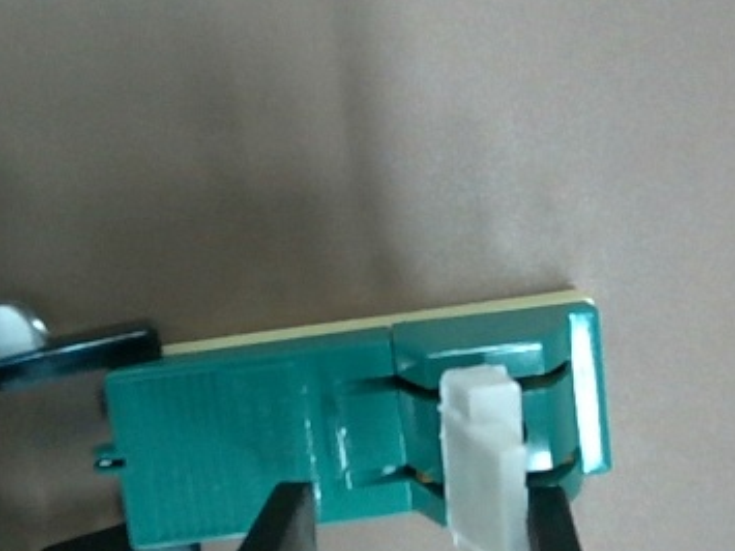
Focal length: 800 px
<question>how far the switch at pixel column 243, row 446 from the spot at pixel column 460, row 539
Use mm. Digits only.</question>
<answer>58</answer>
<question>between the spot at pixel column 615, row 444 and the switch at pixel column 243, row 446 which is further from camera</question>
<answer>spot at pixel column 615, row 444</answer>
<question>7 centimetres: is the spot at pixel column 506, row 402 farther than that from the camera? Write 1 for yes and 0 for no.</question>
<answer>1</answer>
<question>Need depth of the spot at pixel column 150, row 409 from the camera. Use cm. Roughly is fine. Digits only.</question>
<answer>19</answer>
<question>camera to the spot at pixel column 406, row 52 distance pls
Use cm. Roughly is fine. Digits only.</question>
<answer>21</answer>
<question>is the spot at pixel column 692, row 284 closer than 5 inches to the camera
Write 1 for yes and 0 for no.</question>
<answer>0</answer>
